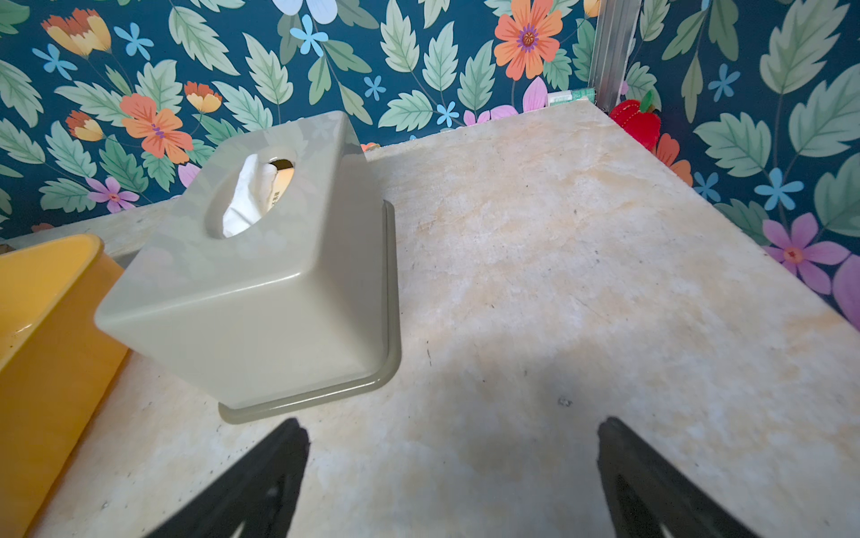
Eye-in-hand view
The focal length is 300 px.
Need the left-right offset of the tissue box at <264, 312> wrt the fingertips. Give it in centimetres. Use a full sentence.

The left/right displacement of the tissue box at <264, 312> relative to the tool tip is 8.4 centimetres to the left.

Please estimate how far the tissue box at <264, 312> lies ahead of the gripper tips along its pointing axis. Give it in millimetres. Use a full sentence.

Along the tool axis, the tissue box at <264, 312> sits beyond the tool tip by 59 millimetres.

